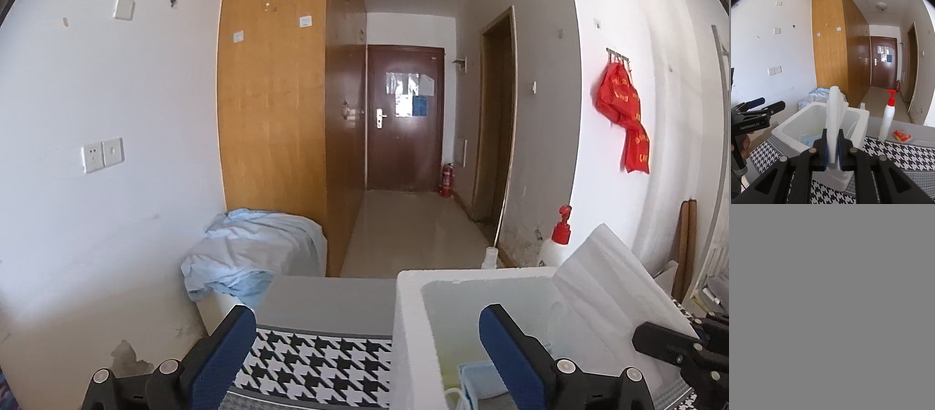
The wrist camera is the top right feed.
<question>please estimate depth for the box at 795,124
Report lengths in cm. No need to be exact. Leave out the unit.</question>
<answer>22</answer>
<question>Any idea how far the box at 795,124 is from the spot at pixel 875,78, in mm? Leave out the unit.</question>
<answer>3756</answer>
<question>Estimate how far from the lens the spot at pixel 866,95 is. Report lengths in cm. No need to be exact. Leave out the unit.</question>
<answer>273</answer>
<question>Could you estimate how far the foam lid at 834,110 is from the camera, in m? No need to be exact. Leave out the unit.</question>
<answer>0.12</answer>
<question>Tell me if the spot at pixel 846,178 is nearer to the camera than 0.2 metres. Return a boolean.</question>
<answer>True</answer>
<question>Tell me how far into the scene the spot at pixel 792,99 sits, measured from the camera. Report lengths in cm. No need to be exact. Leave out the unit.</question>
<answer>127</answer>
